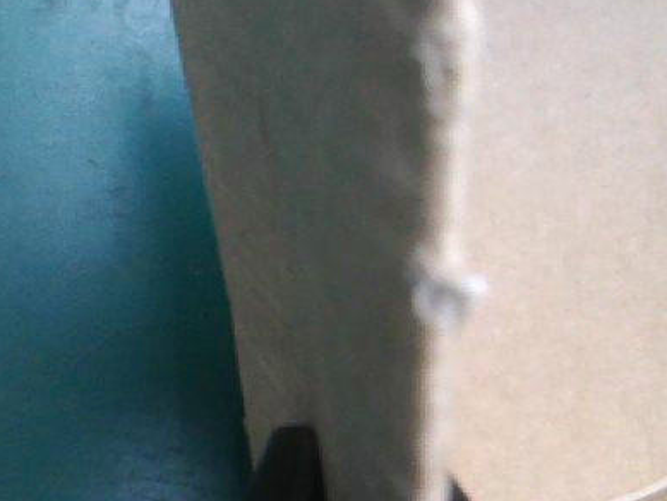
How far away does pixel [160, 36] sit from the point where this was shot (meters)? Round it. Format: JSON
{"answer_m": 0.24}
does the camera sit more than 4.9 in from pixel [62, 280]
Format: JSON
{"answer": true}
